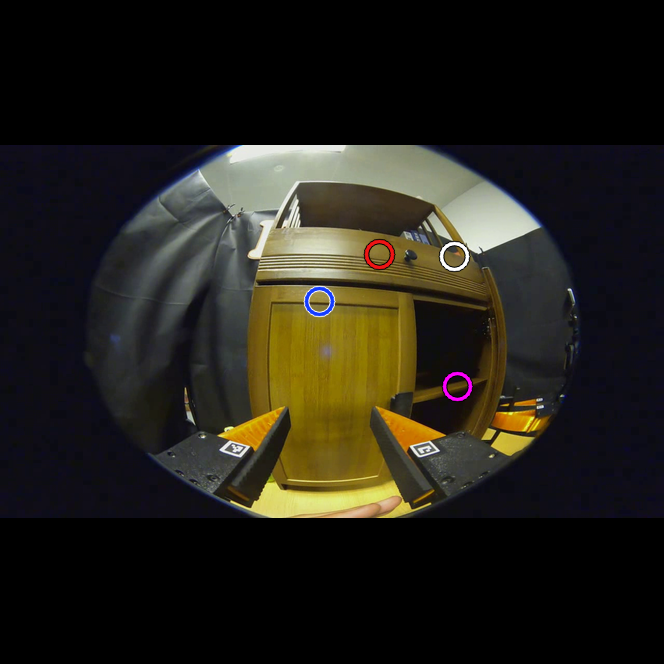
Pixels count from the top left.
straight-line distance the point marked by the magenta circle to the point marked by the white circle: 365 mm
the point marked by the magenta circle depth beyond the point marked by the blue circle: 58 mm
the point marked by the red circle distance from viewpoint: 263 mm
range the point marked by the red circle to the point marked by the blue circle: 156 mm
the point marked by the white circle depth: 286 mm
